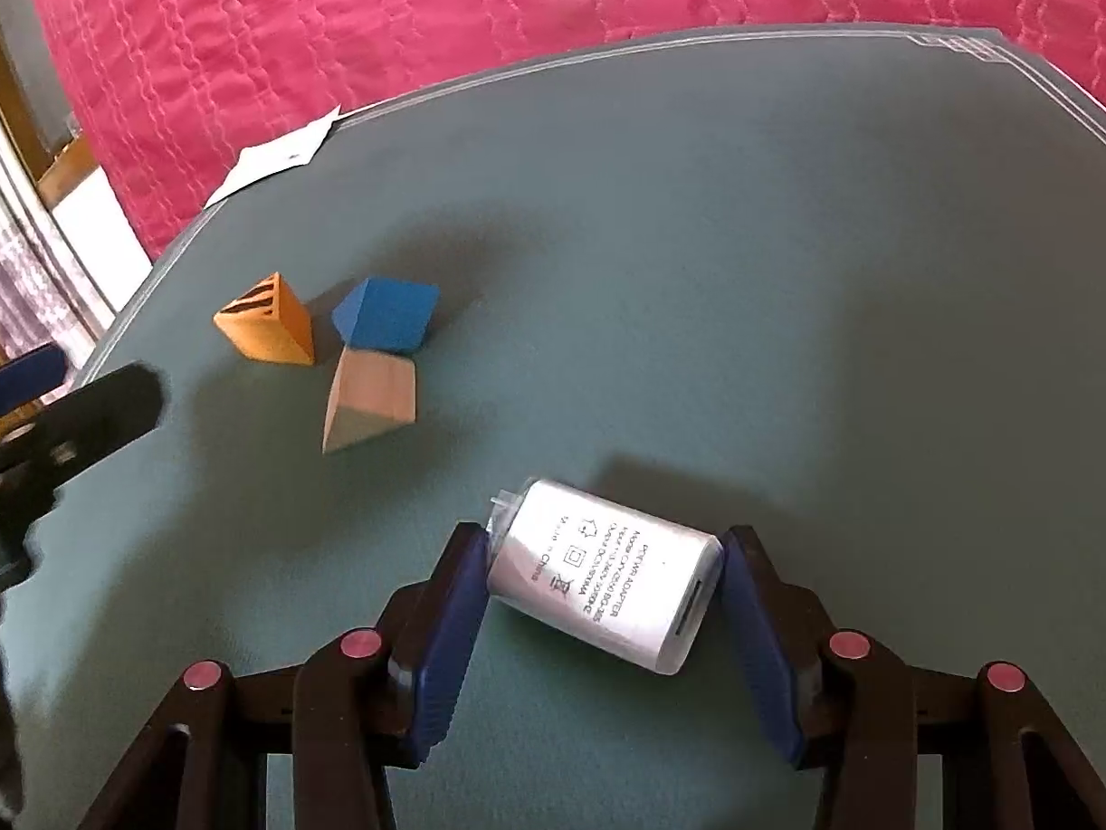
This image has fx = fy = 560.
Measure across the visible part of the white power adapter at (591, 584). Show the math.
Actual size: about 2.8 cm
Edge pixels: (574, 637), (618, 504)
Size in the image = sqrt((618 - 574)^2 + (637 - 504)^2) = 140 px
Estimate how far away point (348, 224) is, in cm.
29.4
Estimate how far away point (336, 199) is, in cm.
32.8
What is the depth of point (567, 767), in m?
0.101
